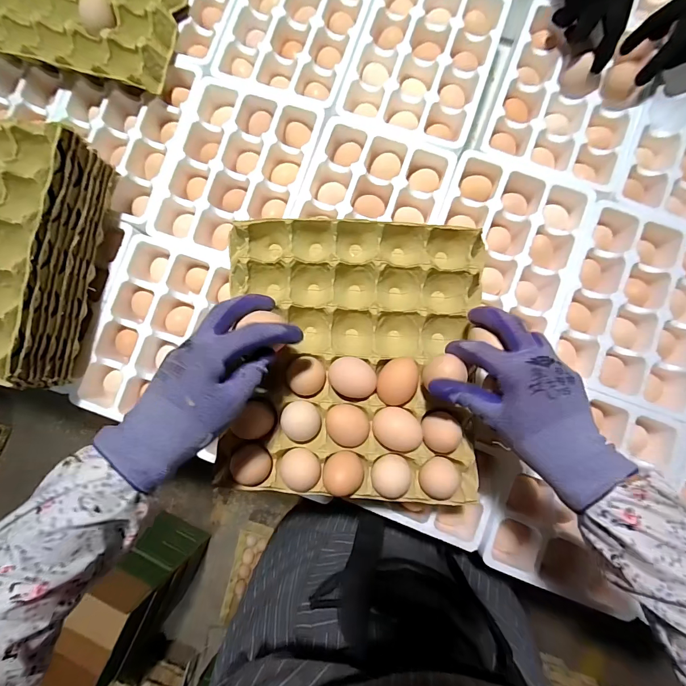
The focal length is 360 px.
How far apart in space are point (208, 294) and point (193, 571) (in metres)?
1.234

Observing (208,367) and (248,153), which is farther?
(248,153)

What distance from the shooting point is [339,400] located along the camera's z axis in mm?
383

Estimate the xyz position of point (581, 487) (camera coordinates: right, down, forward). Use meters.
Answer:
(0.168, 0.102, 0.252)

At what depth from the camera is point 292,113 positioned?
506 millimetres

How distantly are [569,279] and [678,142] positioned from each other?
0.805ft

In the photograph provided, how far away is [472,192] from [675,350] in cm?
34.9

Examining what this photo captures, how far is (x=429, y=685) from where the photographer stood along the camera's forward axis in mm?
225

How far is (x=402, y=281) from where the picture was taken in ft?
1.356

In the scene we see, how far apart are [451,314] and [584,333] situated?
236 millimetres

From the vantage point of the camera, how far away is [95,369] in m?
0.487

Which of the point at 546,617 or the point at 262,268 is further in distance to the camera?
the point at 546,617

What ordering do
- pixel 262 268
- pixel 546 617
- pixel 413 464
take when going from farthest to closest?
pixel 546 617, pixel 262 268, pixel 413 464

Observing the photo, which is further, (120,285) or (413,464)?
(120,285)

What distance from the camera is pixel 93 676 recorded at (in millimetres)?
827

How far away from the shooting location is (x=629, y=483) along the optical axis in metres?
0.244

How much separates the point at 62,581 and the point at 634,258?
2.154 feet

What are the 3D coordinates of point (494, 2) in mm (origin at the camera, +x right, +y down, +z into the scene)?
(213, -479, 504)

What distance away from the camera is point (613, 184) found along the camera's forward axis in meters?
0.477

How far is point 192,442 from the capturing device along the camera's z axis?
0.833 ft

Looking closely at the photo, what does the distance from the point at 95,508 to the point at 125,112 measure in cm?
57.1

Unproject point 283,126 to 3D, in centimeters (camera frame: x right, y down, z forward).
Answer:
(-8.6, -31.3, 51.7)

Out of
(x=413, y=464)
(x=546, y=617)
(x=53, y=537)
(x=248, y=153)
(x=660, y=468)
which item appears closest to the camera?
(x=53, y=537)
